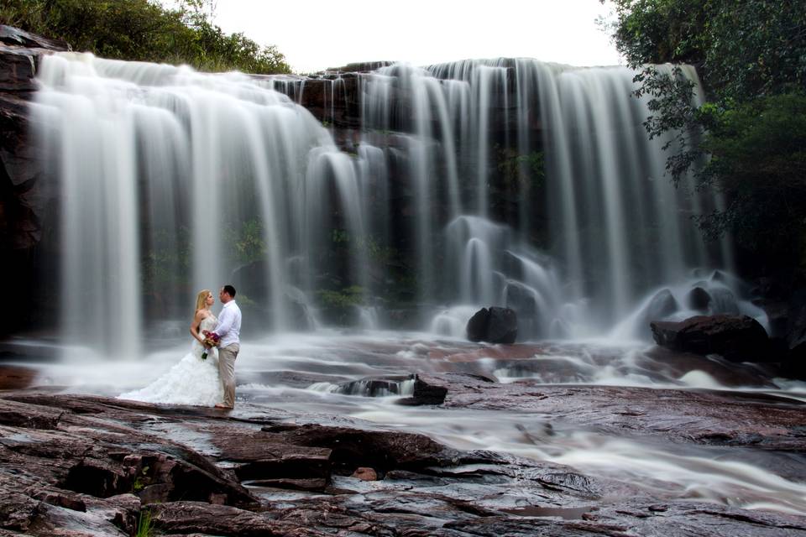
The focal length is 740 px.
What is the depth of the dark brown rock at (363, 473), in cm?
691.4
